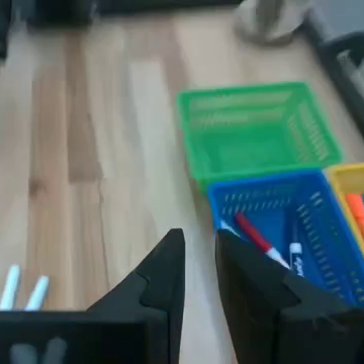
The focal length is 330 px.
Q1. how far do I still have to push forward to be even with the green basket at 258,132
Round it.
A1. ~12 inches

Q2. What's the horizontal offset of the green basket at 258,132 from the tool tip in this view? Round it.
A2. 4 inches right

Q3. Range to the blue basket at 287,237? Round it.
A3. ~13 inches

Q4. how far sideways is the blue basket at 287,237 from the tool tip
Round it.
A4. 4 inches right

